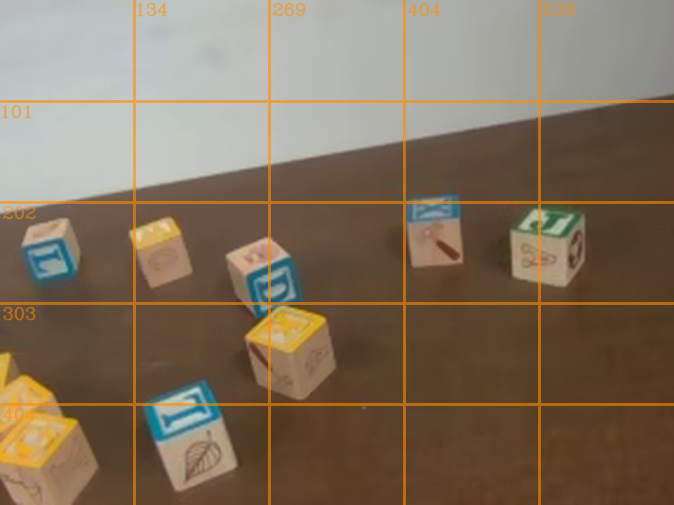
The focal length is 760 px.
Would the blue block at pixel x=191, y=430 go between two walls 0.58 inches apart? No.
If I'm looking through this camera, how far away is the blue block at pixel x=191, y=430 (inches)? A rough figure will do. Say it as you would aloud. Thirteen inches.
